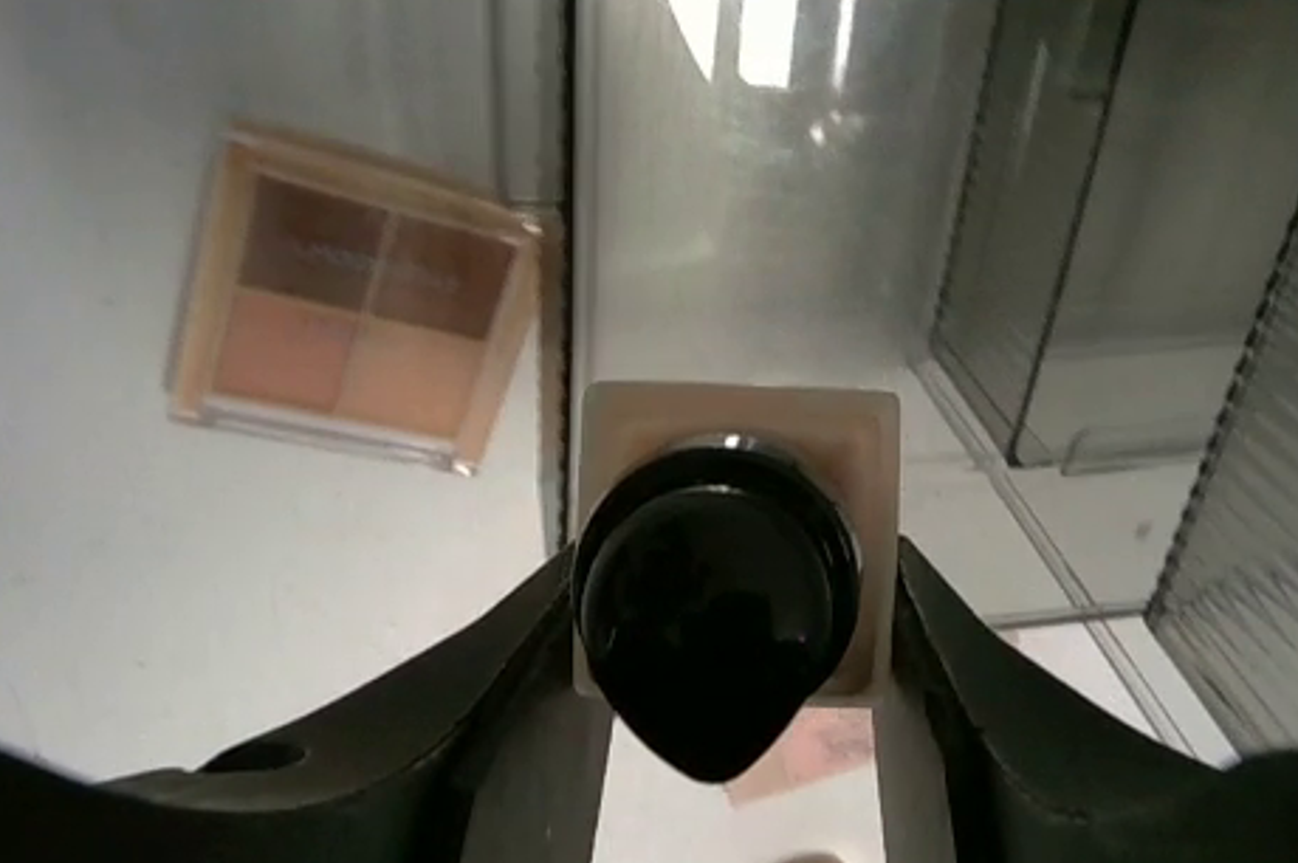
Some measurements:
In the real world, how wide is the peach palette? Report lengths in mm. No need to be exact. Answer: 68 millimetres
